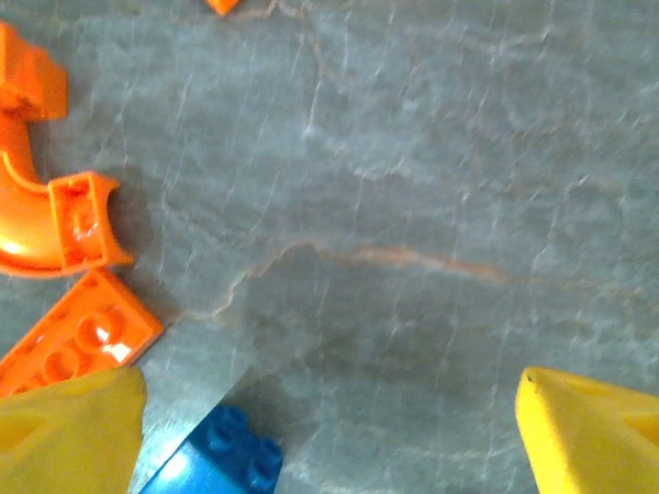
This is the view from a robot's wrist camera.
**Question:** From which side of the photo should a sideways-moving cover start so that the blue brick @ (x=223, y=455) stays visible longer than the arch @ (x=19, y=210), right or left? Format: JSON
**Answer:** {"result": "left"}

**Question:** If a spotlight crossed the photo starting at the left edge, would it light the blue brick @ (x=223, y=455) after or before lighting the centre? Format: JSON
**Answer:** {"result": "before"}

**Question:** Suppose I mirror this picture across its vertical axis. Would the orange brick @ (x=68, y=346) then appear on the left or right? Format: JSON
**Answer:** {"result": "right"}

**Question:** Pushing the arch @ (x=19, y=210) rightward: does that bring it nearer the image centre? Format: JSON
**Answer:** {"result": "yes"}

**Question:** Would an arrow drawn from the gripper pointing toward the orange brick @ (x=68, y=346) aim to the left or right? Format: JSON
**Answer:** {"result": "left"}

